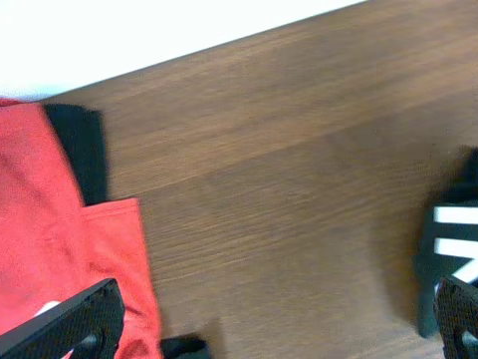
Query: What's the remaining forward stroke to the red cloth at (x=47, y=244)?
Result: 7.7 inches
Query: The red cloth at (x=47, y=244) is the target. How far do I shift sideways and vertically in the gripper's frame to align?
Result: Left 9.5 inches, down 5.2 inches
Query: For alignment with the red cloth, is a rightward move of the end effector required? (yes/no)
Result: No
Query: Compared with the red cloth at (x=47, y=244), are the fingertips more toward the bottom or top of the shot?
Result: Bottom
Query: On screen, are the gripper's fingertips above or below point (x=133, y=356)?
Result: Above
